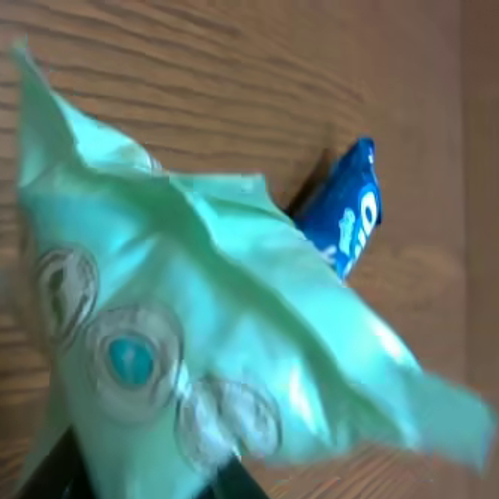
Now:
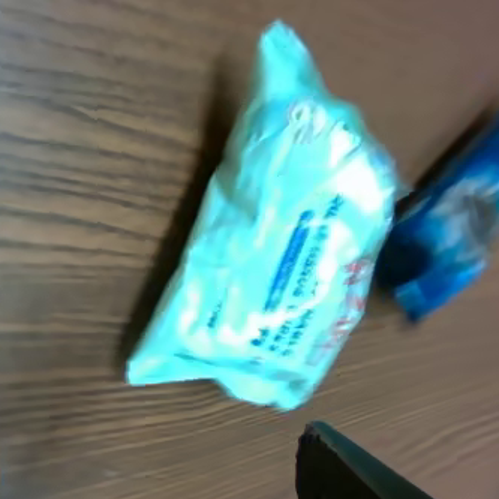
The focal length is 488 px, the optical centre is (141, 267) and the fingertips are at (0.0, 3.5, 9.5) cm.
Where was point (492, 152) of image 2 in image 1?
[320, 218]
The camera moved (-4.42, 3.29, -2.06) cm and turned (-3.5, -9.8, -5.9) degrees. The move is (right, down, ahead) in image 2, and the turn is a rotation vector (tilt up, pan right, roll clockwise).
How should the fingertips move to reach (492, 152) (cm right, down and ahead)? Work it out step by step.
Same point in image 1: (320, 218)
Lens distortion: small
Without the rotation = (320, 218) rotated by (3.5, 9.8, 5.9) degrees = (430, 207)
Disparity in x = 430 − 492 = -62 px
Pixels from centre = 430 − 141 = 289 px
Depth = (focal length × move right − pixels from centre × move ahead) / disparity = (488 × (-4.42) − 289 × (-2.06)) / (-62) = (-2156.96 − (-595.34)) / (-62) = -1561.62 / (-62) = 25.2 cm
Right of the camera ≈ 18.4 cm
Down from the camera ≈ -6.0 cm
From the fingertips = (right, down, depth) − fingertips = (18.4, -6.0, 25.2) − (0.0, 3.5, 9.5) = (18.4, -9.5, 15.7) cm
Between the fingers? no
